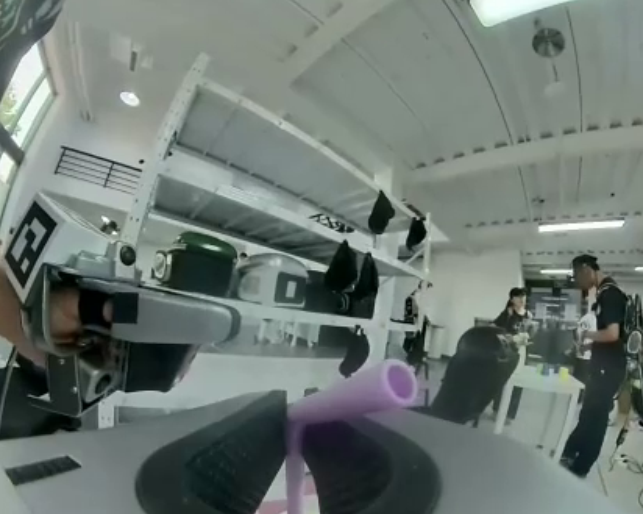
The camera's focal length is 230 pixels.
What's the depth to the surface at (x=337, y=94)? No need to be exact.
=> 1.9 metres
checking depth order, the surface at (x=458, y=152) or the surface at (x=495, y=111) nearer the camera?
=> The surface at (x=495, y=111)
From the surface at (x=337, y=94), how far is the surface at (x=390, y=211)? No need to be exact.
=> 1.3 metres
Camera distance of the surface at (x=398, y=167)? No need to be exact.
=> 2.6 metres
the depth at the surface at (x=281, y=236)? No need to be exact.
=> 1.4 metres
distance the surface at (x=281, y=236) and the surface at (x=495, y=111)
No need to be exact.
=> 2.1 metres
